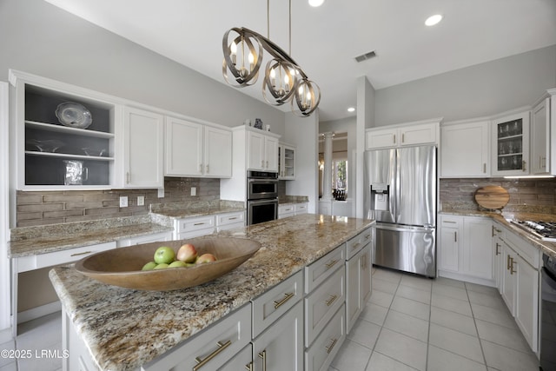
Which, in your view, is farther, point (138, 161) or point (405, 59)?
point (405, 59)

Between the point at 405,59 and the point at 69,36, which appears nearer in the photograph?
the point at 69,36

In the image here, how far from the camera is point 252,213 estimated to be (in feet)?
11.2

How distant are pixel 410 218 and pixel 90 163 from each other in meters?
4.03

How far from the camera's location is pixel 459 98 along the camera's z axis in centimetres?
334

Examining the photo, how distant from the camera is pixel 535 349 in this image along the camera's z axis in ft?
5.02

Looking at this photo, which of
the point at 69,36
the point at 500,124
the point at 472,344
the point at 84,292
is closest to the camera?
the point at 84,292

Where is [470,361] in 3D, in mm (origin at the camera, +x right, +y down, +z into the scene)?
(1459, 1330, 1644)

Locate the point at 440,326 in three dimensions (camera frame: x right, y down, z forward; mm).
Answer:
(1532, 1324, 2039)

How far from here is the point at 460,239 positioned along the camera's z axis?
9.57ft

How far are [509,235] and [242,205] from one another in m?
3.11

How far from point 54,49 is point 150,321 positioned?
296 cm

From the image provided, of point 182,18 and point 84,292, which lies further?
point 182,18

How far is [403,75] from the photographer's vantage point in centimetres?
350

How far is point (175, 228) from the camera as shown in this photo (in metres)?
2.53

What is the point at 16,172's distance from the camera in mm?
1819

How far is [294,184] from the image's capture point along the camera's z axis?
5004mm

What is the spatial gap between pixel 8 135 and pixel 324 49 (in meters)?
3.34

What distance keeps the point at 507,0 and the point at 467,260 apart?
2905 millimetres

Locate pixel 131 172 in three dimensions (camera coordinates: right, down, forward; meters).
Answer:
(-1.62, -0.14, 2.39)

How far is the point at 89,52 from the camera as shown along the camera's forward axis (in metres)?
2.35

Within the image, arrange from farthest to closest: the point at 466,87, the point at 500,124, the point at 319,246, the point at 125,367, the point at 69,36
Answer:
the point at 466,87 > the point at 500,124 > the point at 69,36 > the point at 319,246 > the point at 125,367

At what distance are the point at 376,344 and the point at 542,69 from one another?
13.1 ft
